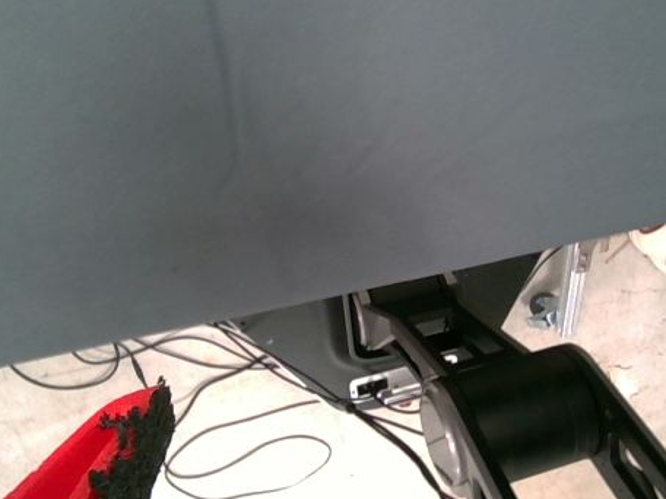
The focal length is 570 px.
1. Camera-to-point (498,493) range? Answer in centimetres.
~46.1 cm.
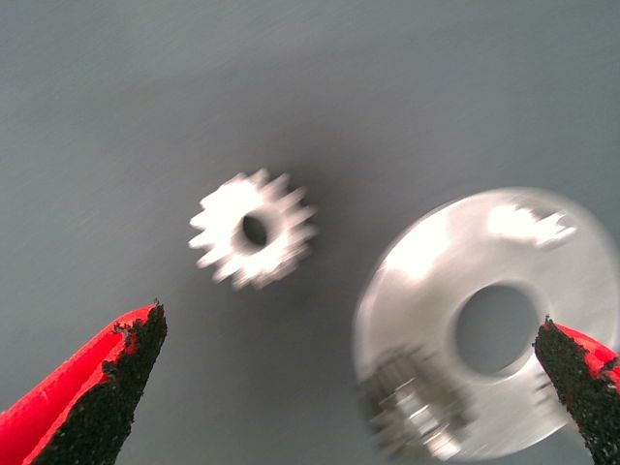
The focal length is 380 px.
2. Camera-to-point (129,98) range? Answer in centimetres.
~15.0 cm.
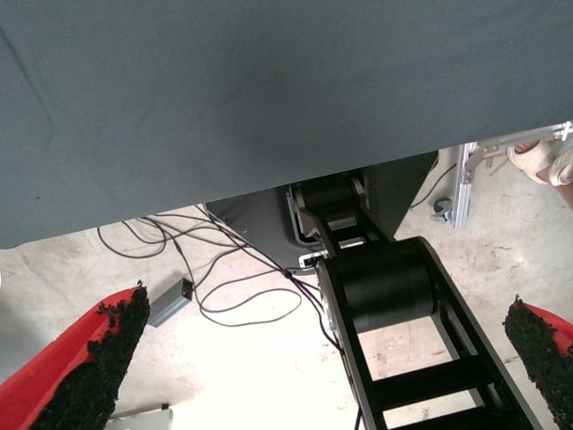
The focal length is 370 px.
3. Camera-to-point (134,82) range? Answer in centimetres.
~20.2 cm.
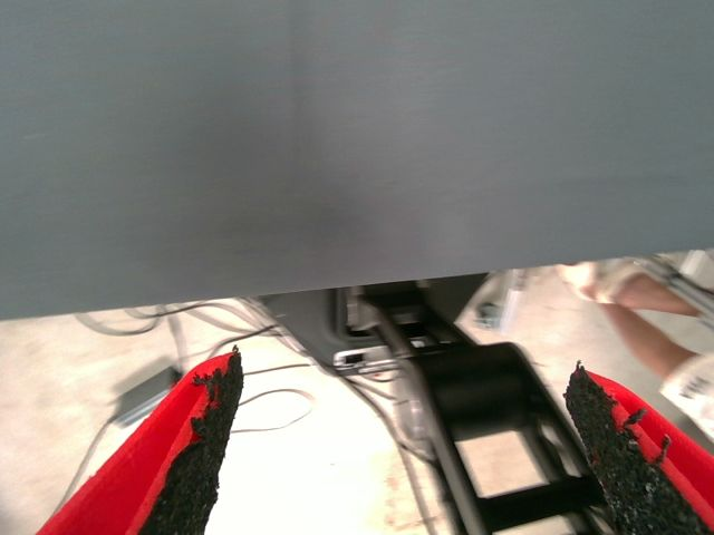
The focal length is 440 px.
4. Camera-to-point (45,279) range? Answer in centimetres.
~21.6 cm.
